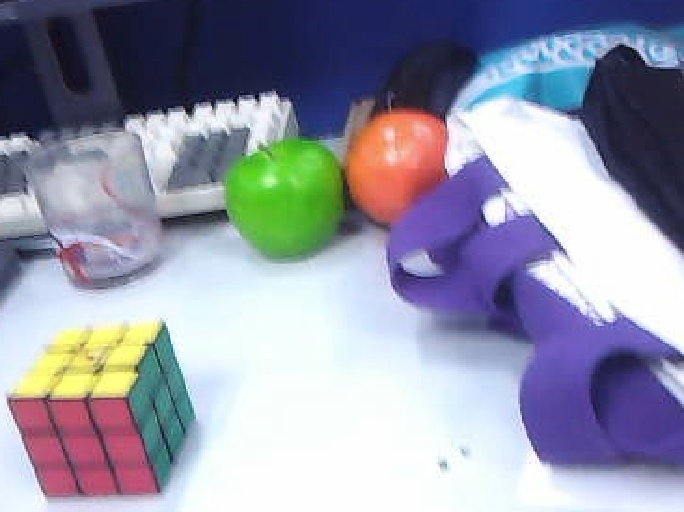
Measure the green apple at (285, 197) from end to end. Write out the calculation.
Real span: about 7.5 cm
Opposite edges: (226, 204), (342, 192)
Apparent span = sqrt((342 - 226)^2 + (204 - 192)^2) = 117 px
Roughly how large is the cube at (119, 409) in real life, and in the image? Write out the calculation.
Real span: about 8.0 cm
Opposite edges: (16, 422), (188, 402)
Apparent span = sqrt((188 - 16)^2 + (422 - 402)^2) = 173 px
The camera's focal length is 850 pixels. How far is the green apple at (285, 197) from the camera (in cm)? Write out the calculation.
Depth = focal length * real span / apparent span = 850 * 7.5 / 117 = 54.5 cm
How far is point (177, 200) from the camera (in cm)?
61.5
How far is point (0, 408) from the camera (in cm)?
46.2
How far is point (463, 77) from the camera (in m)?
0.616
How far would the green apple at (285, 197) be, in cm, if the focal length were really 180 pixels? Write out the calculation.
Depth = focal length * real span / apparent span = 180 * 7.5 / 117 = 11.5 cm
